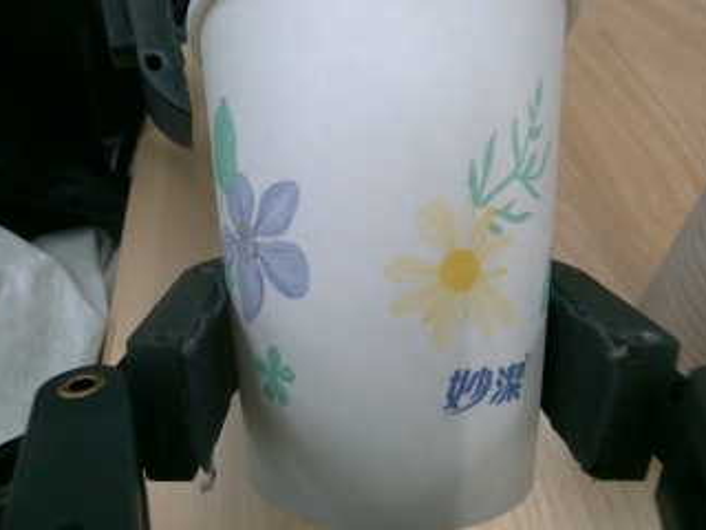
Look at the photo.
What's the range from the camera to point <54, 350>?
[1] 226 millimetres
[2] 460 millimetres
1
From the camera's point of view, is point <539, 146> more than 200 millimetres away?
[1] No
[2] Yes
1
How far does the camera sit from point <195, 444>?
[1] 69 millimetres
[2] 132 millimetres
1
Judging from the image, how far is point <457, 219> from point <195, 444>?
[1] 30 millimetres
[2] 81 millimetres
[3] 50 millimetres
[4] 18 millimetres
3
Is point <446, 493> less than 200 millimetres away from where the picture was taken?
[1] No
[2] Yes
2
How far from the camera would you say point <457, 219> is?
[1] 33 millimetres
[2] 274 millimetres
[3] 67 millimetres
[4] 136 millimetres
3
